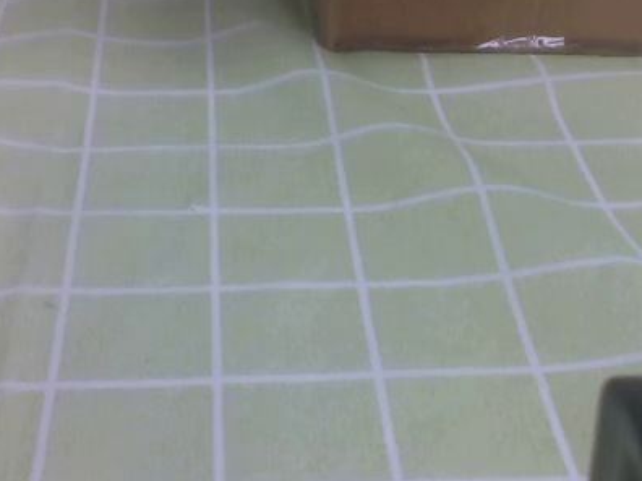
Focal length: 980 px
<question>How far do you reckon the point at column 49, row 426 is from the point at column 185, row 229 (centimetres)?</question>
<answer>About 9.4 cm.</answer>
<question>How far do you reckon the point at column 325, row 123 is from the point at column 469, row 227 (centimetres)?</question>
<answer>About 8.3 cm.</answer>
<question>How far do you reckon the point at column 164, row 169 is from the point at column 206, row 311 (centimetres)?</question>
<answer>About 8.0 cm.</answer>
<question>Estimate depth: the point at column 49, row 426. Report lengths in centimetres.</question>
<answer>About 27.6 cm.</answer>
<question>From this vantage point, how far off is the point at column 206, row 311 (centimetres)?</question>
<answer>About 31.3 cm.</answer>
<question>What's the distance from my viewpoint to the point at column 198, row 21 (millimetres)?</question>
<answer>About 458 mm.</answer>
